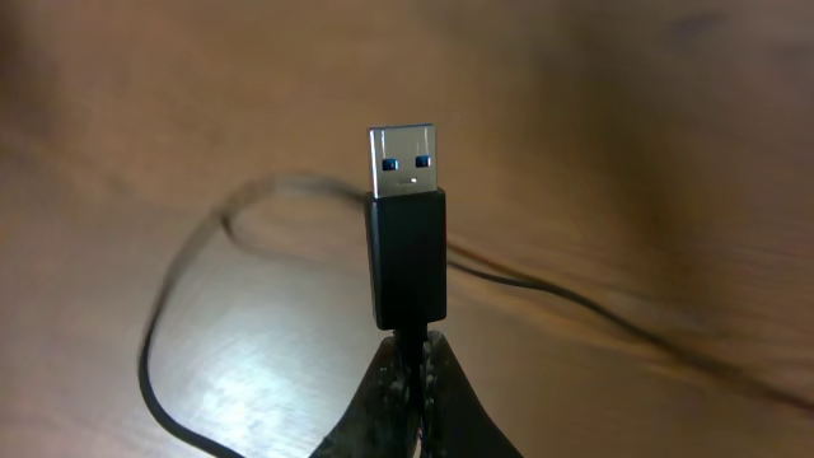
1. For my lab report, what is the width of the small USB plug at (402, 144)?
1.4 centimeters
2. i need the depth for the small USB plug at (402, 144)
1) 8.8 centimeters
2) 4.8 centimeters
1
